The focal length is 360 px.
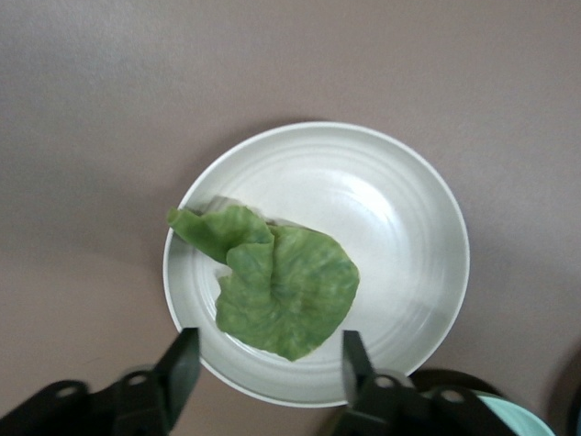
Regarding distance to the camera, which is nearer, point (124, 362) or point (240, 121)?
point (240, 121)

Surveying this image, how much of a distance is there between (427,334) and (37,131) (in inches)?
11.56

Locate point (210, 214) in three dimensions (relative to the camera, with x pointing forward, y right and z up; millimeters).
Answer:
(226, -51, 2)

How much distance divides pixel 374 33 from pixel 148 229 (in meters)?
0.196

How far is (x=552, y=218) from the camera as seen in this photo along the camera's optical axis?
0.256m

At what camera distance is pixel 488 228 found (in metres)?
0.255

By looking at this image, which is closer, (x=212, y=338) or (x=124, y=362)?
(x=212, y=338)

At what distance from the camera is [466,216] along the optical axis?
9.94 inches

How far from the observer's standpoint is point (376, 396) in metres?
0.106

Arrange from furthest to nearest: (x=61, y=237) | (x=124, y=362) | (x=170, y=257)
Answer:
1. (x=124, y=362)
2. (x=61, y=237)
3. (x=170, y=257)

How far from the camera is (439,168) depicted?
244mm

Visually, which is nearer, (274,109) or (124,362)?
(274,109)

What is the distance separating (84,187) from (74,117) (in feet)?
0.148

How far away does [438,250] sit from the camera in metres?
0.241

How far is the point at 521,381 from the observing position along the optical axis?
28.9 centimetres

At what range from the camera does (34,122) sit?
0.225m

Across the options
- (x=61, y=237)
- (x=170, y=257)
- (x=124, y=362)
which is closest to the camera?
(x=170, y=257)

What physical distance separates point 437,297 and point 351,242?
7.2 centimetres

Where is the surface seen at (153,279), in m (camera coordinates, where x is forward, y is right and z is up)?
(0.254, -0.098, -0.044)

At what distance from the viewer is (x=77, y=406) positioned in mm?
105

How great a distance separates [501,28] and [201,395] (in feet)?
1.100

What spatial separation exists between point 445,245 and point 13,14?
301 mm

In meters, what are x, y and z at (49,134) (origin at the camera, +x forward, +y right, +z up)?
(0.227, -0.154, 0.053)
